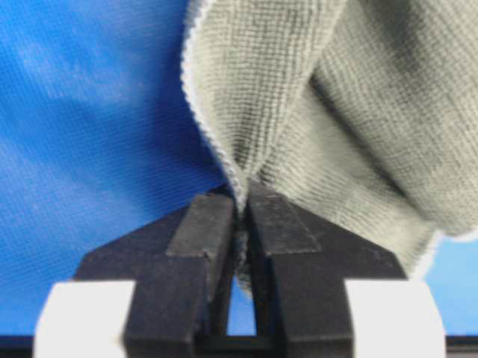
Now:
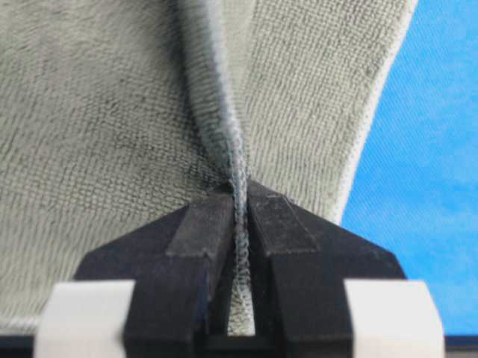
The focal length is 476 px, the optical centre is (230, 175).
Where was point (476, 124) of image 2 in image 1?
out of view
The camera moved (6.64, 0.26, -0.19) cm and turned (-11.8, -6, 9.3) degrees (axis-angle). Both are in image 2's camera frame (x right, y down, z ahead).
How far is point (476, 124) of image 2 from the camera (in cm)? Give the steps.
Same point in image 1: out of view, so can't triangulate
Estimated depth: about 18.7 cm
